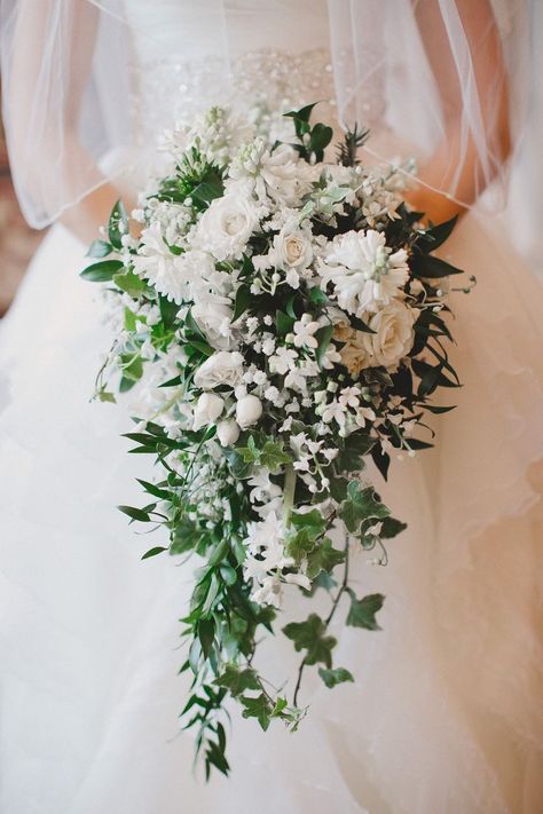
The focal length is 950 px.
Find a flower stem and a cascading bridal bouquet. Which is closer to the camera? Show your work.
Flower stem: at (329, 617), depth ≈ 92.0 cm
Cascading bridal bouquet: at (269, 385), depth ≈ 83.1 cm
Comparison: 83.1 < 92.0
Closer to the camera: cascading bridal bouquet
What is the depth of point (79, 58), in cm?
107.8
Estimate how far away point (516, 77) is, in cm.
102.3
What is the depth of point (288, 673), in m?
0.972
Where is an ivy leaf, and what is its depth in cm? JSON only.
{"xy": [361, 506], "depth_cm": 81.4}
